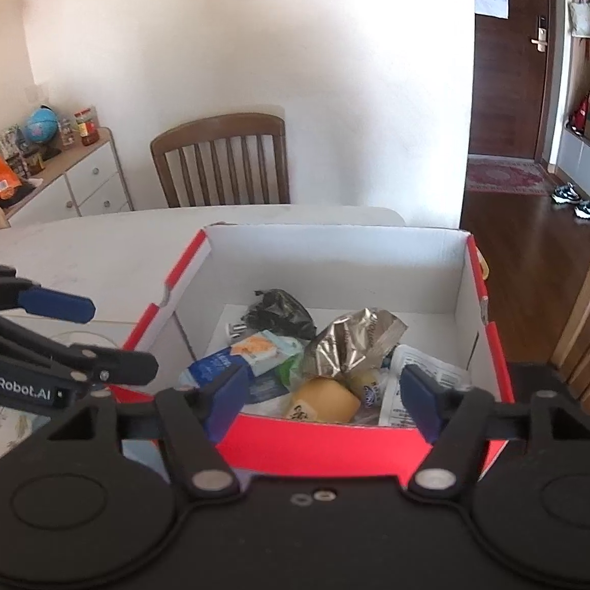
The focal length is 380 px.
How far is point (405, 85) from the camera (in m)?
1.04
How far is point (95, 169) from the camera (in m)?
1.11
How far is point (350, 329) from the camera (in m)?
0.29
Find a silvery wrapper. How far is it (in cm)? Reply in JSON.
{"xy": [360, 338], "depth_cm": 28.3}
